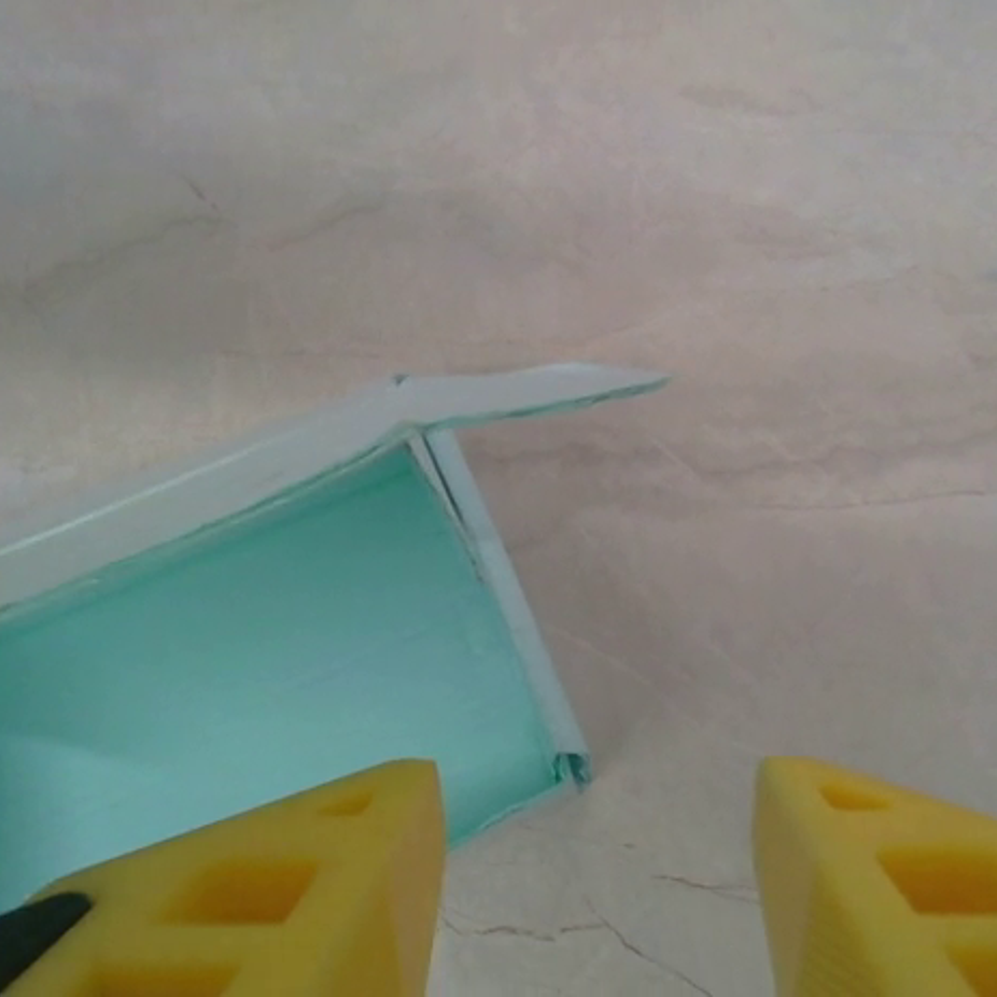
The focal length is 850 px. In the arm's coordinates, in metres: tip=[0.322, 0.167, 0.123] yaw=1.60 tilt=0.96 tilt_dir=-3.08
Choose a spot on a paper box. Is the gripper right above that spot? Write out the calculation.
Paper box: pixel (287, 610)
Where the gripper would land: (615, 876)
Offset right in the picture ≈ -0.087 m
Offset up in the picture ≈ 0.066 m
Picture right, in the arm's axes = (cos(yaw), sin(yaw)) = (cos(1.60), sin(1.60)) = (-0.029, 1.000)
Picture up, in the arm's axes = (-sin(yaw), cos(yaw)) = (-1.000, -0.029)
Move = offset right * picture right + offset up * picture up = -0.087 * (-0.029, 1.000) + 0.066 * (-1.000, -0.029) = (-0.063, -0.089) m
Goal = tip + move = (0.322, 0.167) + (-0.063, -0.089) = (0.259, 0.078) m
Length of the move = sqrt((-0.063)^2 + (-0.089)^2) = 0.109 m
Lined up (within 0.02 m)? 0.109 >= 0.02, so no
